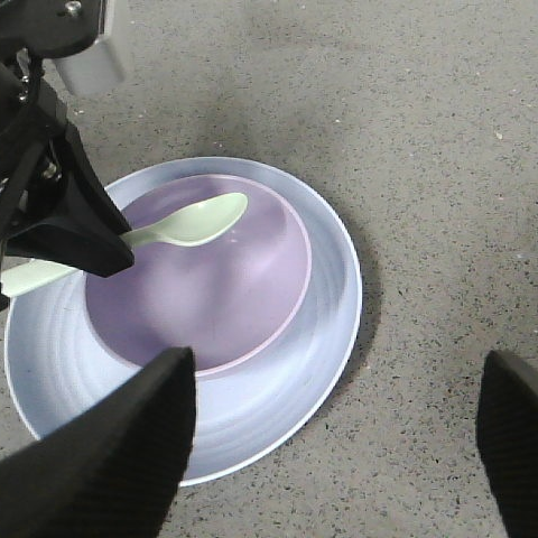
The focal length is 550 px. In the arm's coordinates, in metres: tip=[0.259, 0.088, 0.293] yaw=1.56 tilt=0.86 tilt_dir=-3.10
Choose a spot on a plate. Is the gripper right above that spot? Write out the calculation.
Plate: at (309, 371)
Where the gripper would land: (356, 488)
Error right in the image ≈ -0.028 m
Error up in the image ≈ 0.064 m
Image right, in the arm's axes = (cos(yaw), sin(yaw)) = (cos(1.56), sin(1.56)) = (0.011, 1.000)
Image up, in the arm's axes = (-sin(yaw), cos(yaw)) = (-1.000, 0.011)
Move = error right · image right + error up · image up = -0.028 · (0.011, 1.000) + 0.064 · (-1.000, 0.011) = (-0.064, -0.027) m
New position = tip + move = (0.259, 0.088) + (-0.064, -0.027) = (0.195, 0.061) m
Distance to move = √((-0.064)² + (-0.027)²) = 0.069 m
Lined up (within 0.02 m)? 0.069 ≥ 0.02, so no
